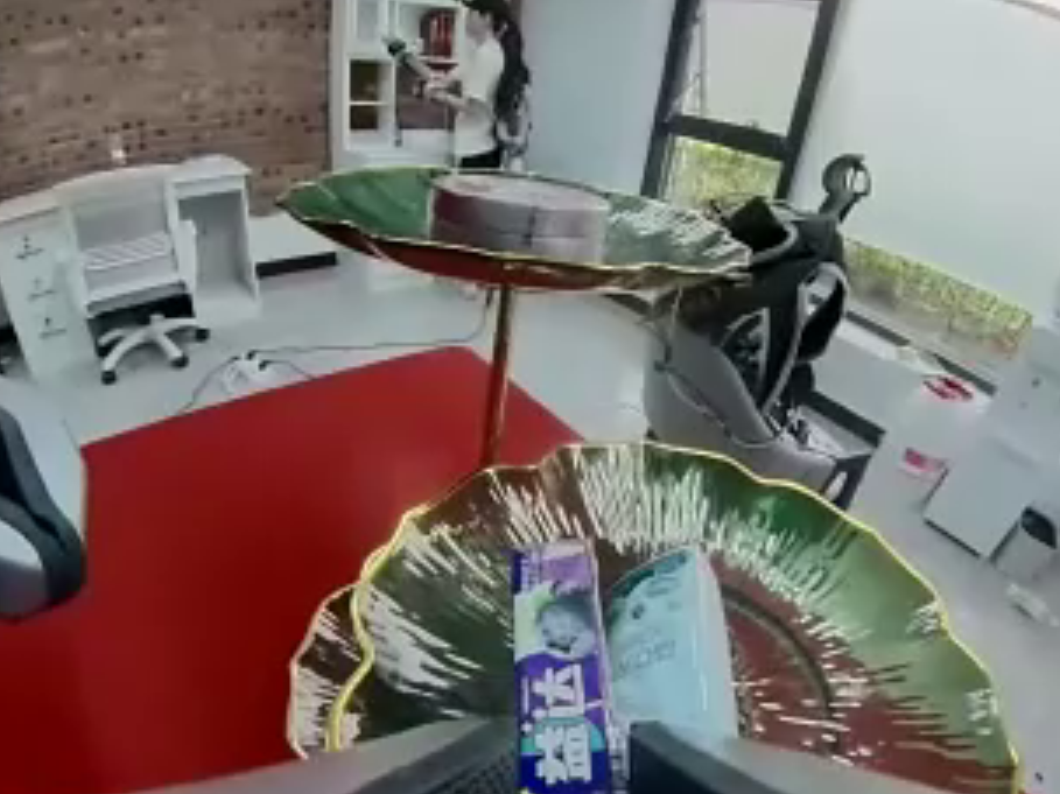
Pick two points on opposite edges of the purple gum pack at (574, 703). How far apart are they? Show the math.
Physical span ≈ 1.9 cm
Endpoints: (516, 707), (607, 702)
Span in pixels = sqrt((607 - 516)^2 + (707 - 702)^2) = 91 px
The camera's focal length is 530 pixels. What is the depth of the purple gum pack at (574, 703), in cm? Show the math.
Depth = focal length * physical span / span in pixels = 530 * 1.9 / 91 = 11.1 cm
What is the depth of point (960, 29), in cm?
157.7
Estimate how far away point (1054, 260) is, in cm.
167.3
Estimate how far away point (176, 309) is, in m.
2.098
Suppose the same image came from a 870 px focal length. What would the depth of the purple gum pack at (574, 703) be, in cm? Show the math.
Depth = focal length * physical span / span in pixels = 870 * 1.9 / 91 = 18.2 cm
